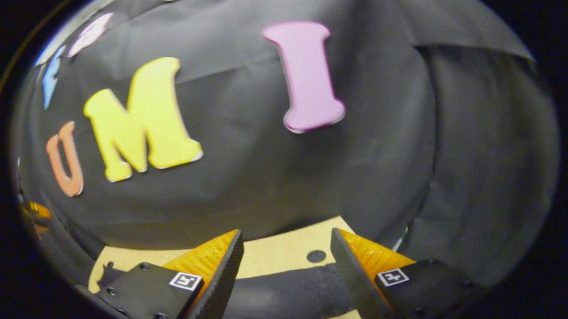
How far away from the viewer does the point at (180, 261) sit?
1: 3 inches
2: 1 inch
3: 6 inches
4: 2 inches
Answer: 1
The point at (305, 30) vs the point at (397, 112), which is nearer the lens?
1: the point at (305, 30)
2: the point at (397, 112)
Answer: 1
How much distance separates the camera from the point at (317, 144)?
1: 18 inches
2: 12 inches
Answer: 1
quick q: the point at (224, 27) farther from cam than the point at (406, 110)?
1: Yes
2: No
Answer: 2
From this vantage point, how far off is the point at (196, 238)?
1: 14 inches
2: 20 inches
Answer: 2
